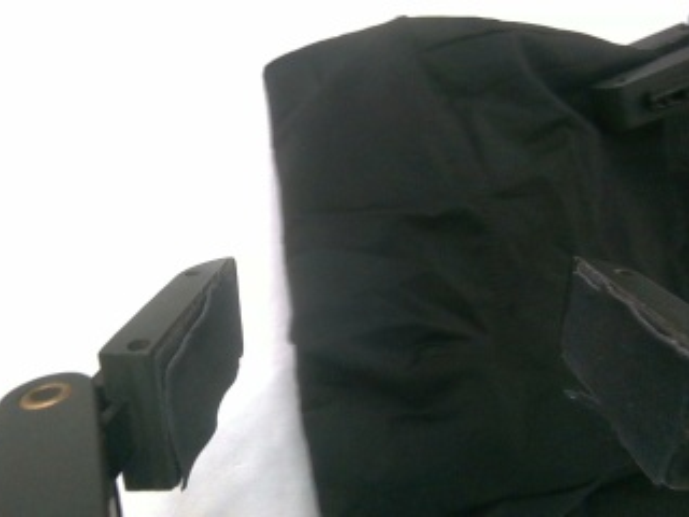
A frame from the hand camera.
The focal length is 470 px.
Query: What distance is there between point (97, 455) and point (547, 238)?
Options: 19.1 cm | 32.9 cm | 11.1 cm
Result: 19.1 cm
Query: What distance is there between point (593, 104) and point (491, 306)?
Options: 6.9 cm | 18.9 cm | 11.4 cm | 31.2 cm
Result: 11.4 cm
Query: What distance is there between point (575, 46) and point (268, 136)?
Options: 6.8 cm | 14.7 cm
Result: 14.7 cm
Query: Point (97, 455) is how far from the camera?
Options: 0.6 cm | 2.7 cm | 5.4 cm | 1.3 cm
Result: 5.4 cm
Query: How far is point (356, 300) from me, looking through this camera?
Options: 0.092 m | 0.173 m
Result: 0.173 m
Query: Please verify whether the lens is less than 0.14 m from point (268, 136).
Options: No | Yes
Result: No
